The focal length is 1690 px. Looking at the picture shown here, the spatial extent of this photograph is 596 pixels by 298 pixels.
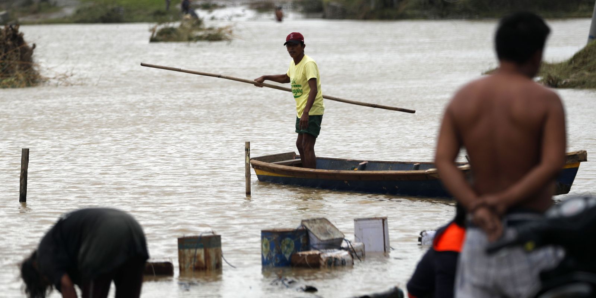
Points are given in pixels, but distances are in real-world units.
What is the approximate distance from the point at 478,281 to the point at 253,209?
11.0 meters

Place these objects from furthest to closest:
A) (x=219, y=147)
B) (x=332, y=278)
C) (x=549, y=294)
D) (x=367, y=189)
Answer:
1. (x=219, y=147)
2. (x=367, y=189)
3. (x=332, y=278)
4. (x=549, y=294)

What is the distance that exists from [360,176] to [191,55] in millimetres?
54325

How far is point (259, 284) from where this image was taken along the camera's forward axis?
11.6 meters

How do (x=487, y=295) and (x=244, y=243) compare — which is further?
(x=244, y=243)

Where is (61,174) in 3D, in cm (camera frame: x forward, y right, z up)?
(2150, -302, -33)

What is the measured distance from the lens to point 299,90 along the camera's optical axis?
18.2 m

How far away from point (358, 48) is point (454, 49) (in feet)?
22.6

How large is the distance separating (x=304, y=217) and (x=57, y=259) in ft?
27.2

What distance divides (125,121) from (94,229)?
25.4m

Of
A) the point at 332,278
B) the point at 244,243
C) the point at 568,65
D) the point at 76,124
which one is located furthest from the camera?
the point at 568,65

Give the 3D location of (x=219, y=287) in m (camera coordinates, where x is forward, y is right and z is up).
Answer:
(11.57, -0.54, -0.95)

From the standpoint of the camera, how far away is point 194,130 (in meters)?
30.0

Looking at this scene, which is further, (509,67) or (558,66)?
(558,66)

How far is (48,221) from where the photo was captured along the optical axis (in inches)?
637

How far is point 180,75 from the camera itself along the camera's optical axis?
56.7m

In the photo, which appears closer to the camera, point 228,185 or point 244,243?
point 244,243

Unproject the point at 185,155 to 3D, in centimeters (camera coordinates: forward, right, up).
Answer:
(2445, -163, -9)

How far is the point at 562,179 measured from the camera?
16.1 m

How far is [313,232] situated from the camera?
494 inches

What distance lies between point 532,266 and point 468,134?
0.61 m

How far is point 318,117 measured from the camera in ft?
60.5

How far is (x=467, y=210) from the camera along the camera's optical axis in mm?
6223
